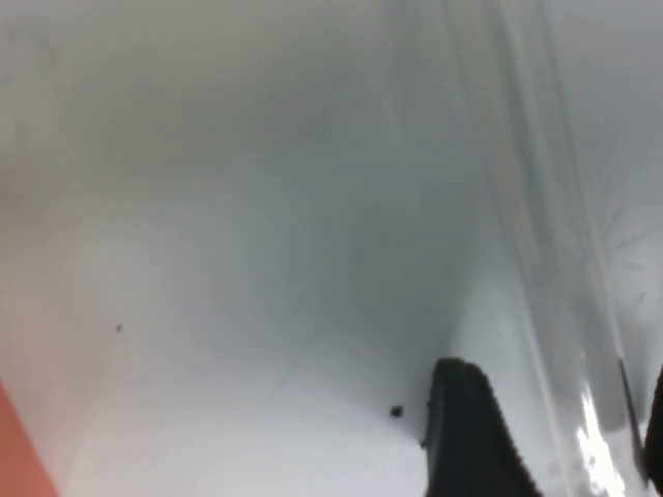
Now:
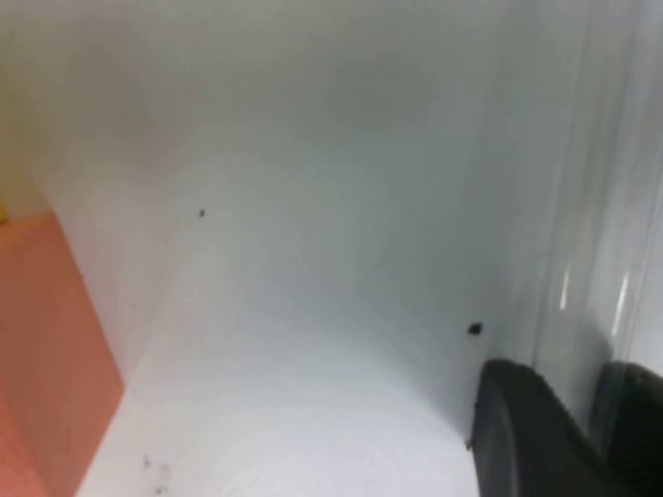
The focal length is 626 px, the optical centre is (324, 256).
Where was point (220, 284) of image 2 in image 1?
[157, 382]
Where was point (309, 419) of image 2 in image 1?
out of view
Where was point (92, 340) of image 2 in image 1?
[32, 448]
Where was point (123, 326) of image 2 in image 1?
[64, 431]
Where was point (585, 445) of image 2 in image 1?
on the gripper
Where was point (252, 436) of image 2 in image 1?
out of view
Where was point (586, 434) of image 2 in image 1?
on the gripper
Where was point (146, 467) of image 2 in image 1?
out of view
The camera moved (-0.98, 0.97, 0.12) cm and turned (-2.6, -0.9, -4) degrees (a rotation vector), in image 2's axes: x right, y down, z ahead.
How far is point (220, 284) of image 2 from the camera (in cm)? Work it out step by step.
In image 1: (157, 382)
Lens distortion: small
Without the rotation = (157, 382) rotated by (2.6, 0.9, 4) degrees = (161, 341)
Disparity in x = 161 - 220 = -59 px
Pixels from centre = 161 - 324 = -163 px
Depth = (focal length * move right - pixels from centre * move ahead) / disparity = (626 * (-0.98) - (-163) * 0.12) / (-59) = (-613.48 - (-19.56)) / (-59) = -593.92 / (-59) = 10.1 cm
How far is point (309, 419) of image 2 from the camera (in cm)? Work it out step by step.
In image 1: out of view, so can't triangulate
Depth by eye: about 11.4 cm
